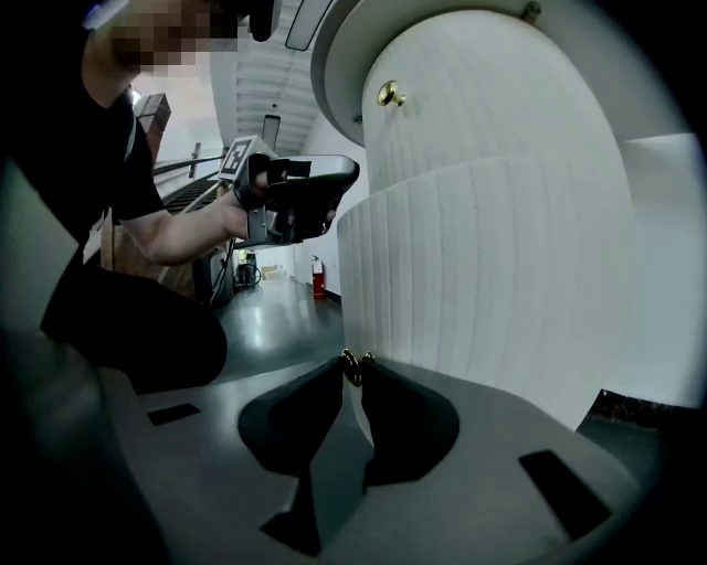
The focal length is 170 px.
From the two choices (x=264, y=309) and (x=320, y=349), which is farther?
(x=264, y=309)

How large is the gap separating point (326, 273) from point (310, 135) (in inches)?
90.84

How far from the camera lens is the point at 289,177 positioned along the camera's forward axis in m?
0.155

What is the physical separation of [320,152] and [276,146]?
4.992 feet

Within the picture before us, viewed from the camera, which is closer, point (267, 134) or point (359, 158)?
point (359, 158)

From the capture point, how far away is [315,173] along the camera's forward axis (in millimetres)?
157

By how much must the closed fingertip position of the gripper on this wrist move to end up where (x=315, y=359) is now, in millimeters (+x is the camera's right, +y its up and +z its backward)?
(-188, -351, -672)

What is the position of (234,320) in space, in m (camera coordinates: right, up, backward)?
(-1.056, -0.367, -1.264)

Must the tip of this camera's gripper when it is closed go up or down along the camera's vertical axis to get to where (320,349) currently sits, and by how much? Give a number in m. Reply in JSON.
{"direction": "down", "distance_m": 0.336}

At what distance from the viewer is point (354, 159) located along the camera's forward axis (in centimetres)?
116.7

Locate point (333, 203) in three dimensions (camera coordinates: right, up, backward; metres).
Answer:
(-0.028, 0.101, -0.210)

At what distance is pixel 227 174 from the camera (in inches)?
6.38

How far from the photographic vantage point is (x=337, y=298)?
1.678 metres

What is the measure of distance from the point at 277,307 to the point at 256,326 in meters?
0.471

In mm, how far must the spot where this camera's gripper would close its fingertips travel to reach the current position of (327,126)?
2390

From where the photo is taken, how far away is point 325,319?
1290mm

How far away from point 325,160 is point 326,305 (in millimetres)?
1568

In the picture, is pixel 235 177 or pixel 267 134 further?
pixel 267 134

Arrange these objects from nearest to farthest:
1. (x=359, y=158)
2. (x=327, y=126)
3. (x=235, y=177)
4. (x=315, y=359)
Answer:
(x=235, y=177), (x=315, y=359), (x=359, y=158), (x=327, y=126)

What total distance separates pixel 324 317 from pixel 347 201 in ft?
3.250

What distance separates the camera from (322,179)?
0.160m

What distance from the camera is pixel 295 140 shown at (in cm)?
241.9

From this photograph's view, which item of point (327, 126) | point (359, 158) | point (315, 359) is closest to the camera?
point (315, 359)

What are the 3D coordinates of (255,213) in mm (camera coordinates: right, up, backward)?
(-120, 80, -177)

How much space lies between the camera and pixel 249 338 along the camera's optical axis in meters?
0.975

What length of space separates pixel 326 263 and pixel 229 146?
2.590 metres
